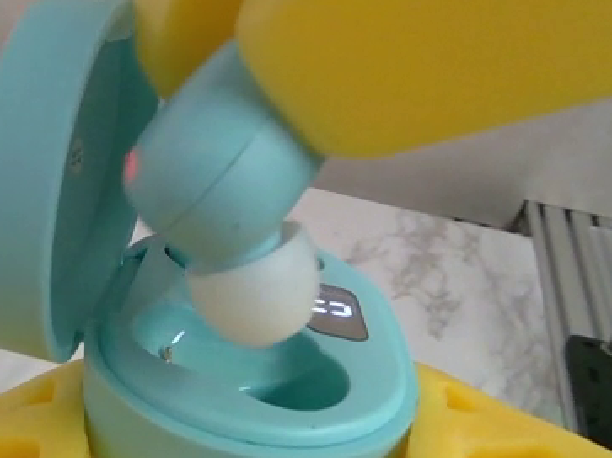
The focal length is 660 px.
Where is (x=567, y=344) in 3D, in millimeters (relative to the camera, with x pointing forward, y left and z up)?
(589, -223, -99)

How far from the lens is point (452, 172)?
0.77 metres

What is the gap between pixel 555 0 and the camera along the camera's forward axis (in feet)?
0.14

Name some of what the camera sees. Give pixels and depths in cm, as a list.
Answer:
- teal charging case [246,450]: 6.0 cm
- teal earbud [213,172]: 5.1 cm

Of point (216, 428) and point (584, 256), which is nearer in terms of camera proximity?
point (216, 428)

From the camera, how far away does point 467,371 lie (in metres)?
0.56

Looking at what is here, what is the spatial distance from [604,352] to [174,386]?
0.59 m

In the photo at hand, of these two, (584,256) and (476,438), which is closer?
(476,438)

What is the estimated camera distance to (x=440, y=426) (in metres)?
0.07

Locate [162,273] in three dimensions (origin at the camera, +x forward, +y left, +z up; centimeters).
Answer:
(8.4, 1.9, -0.6)

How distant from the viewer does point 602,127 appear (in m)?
0.71

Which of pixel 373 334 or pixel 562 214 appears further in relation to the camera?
pixel 562 214

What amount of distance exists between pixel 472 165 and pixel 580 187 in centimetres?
11.8

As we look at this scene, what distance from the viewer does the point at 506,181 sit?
2.514ft

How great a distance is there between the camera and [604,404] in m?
0.53

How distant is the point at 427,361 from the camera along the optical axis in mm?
557

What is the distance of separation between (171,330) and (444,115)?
1.59 inches

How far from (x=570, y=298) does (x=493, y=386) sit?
15.7cm
